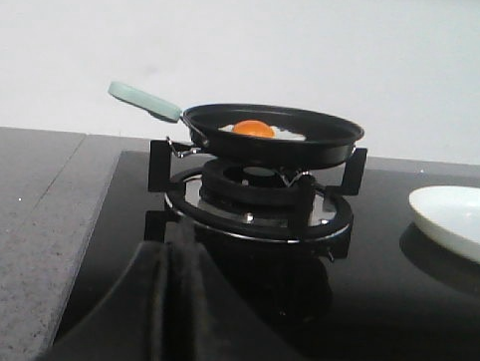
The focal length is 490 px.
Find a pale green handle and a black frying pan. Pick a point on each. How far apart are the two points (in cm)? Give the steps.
Pale green handle: at (143, 100), depth: about 38.7 cm
Black frying pan: at (282, 152), depth: about 38.4 cm
Gap across the image: about 11.7 cm
Depth gap = 38.7 - 38.4 = 0.3 cm
Total distance = sqrt(gap across the image^2 + depth gap^2) = sqrt(11.7^2 + 0.3^2) = 11.7 cm
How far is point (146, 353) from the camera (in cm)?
7.3
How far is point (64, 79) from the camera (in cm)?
71.6
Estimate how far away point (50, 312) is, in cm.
29.2
